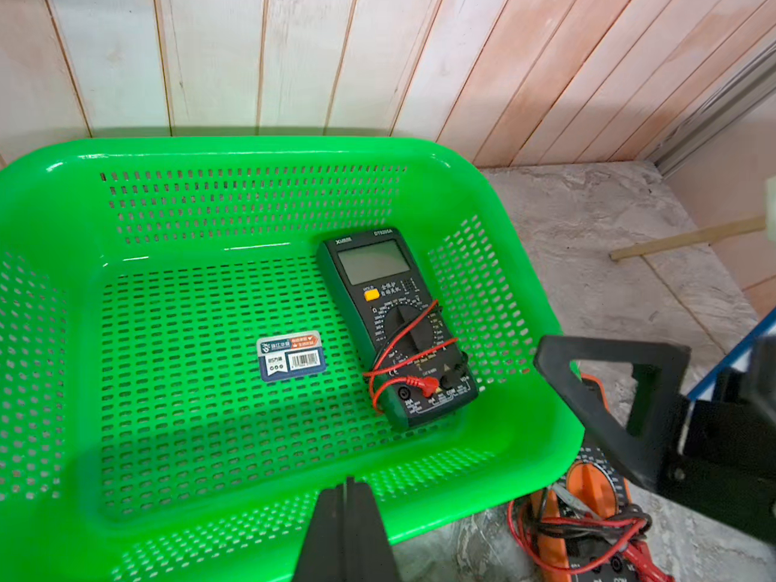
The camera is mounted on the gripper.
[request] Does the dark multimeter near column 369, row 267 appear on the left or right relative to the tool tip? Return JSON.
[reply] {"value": "right"}
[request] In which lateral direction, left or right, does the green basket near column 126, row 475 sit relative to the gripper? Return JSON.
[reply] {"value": "left"}
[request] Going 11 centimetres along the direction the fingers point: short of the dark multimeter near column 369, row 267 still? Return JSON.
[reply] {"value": true}
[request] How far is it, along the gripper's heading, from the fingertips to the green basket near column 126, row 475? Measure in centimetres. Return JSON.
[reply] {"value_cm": 12.4}
